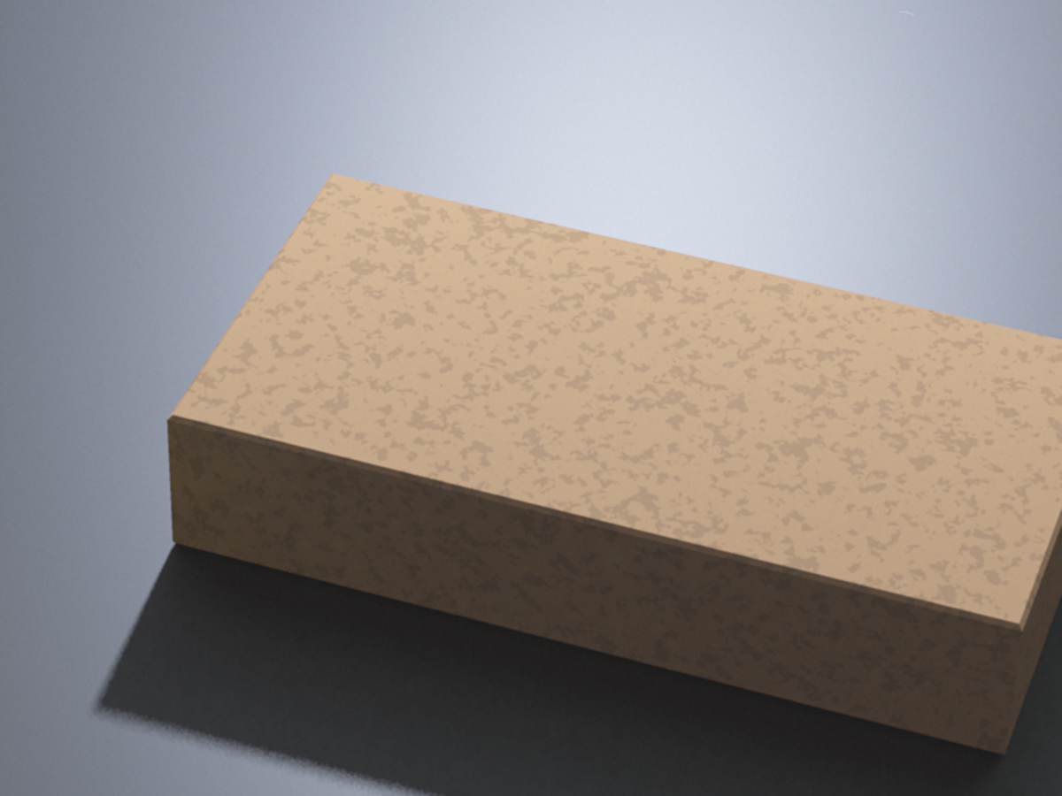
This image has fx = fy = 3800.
The box at <640, 457> is how far from the camera?
63.1 cm
Is the point at <691, 466> nearer to the camera than the point at <924, 242>, or the other way round?
The point at <691, 466>
Estimate the distance from the camera to the point at <32, 730>.
61.9 cm
Could you estimate how far the point at <173, 656> is from the camera?
63.3 cm
What's the depth of the point at <631, 302> in this frame?
66.3 cm
Report the depth value at the point at <210, 421>.
63.5 cm
Work out how far the point at <321, 401> is from the camera's viewpoint.
64.0 cm
Say how far the box at <640, 457> is from the point at <631, 302>.
4.2 cm
